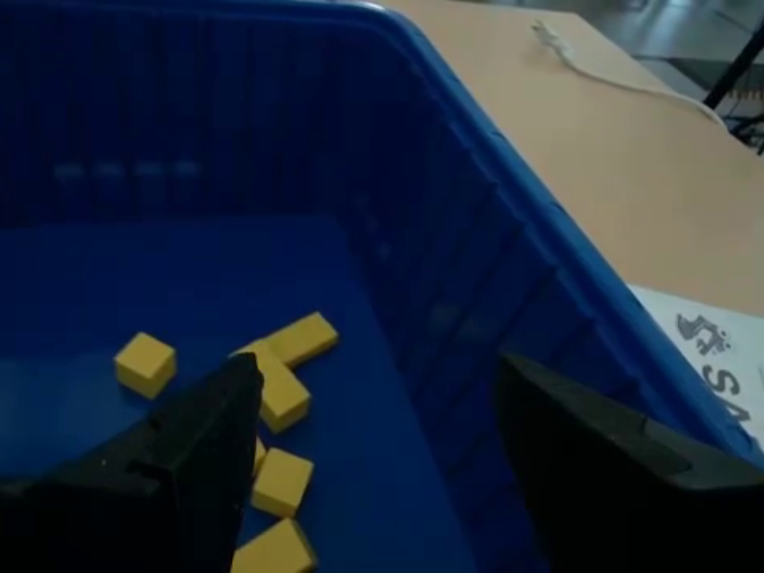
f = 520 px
Suppose the right side of the image were blacked out. Would the part of the blue bin at pixel 185,172 be hidden?
no
Is it false that the blue bin at pixel 185,172 sits right of the photo's centre?
yes
